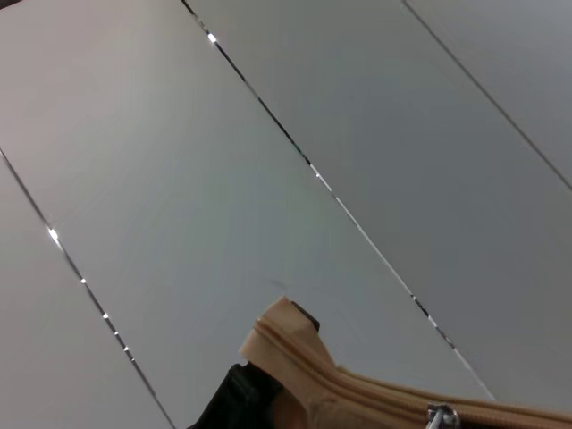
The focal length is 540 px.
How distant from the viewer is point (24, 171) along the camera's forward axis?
834 mm

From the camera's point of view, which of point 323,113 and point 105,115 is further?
point 105,115

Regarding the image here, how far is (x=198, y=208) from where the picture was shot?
849mm

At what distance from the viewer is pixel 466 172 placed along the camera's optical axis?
23.91 inches

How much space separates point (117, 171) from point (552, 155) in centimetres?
62.2

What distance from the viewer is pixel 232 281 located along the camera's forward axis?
81.5 centimetres

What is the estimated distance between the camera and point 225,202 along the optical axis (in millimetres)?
858

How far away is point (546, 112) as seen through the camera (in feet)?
1.585

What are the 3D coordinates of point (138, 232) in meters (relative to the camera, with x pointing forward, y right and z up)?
(0.822, -0.233, -0.026)

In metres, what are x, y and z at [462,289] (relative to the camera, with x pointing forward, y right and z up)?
(0.726, 0.227, -0.099)

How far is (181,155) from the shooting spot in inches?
34.55

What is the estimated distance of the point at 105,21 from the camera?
37.37 inches

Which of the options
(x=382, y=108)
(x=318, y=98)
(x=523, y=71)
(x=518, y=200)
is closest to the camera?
(x=523, y=71)

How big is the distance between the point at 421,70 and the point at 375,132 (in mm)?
135

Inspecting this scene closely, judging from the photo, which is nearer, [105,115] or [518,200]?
[518,200]

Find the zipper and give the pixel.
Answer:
[393, 393]

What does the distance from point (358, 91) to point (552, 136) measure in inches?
10.50

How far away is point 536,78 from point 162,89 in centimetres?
62.3
